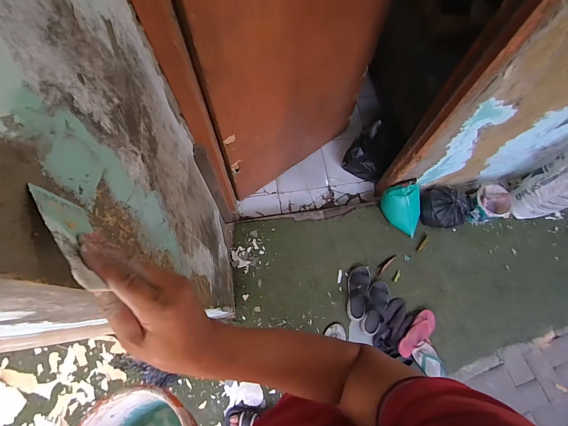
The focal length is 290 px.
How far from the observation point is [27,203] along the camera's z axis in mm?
239

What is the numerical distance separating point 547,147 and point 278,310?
4.859 ft

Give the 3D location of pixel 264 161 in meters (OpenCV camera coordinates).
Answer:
(-0.093, -0.249, 1.418)

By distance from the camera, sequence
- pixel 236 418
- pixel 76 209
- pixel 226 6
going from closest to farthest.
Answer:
1. pixel 76 209
2. pixel 226 6
3. pixel 236 418

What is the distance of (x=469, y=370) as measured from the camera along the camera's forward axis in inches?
55.64

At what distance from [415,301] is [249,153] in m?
1.080

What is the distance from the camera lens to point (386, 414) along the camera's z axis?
0.284m

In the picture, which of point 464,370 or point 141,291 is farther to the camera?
point 464,370

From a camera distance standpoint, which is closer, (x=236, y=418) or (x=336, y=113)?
(x=236, y=418)

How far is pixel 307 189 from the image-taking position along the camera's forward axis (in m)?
1.709

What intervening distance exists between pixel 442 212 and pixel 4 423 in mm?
2216

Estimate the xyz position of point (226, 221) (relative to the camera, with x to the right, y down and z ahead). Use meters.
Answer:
(-0.286, 0.041, 1.480)

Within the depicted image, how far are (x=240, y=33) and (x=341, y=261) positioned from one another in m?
1.072

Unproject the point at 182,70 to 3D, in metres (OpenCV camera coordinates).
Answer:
(-0.246, -0.346, 0.716)

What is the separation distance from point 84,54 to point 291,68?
758 millimetres

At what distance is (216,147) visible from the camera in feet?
3.479

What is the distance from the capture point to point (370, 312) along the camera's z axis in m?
1.364

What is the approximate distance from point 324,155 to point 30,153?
1.627 meters

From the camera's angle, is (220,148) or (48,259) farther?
(220,148)

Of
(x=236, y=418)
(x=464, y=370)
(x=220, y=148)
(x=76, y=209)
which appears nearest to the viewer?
(x=76, y=209)

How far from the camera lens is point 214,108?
3.069 feet

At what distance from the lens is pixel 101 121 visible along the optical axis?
38.2 centimetres

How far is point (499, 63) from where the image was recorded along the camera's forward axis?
843 mm
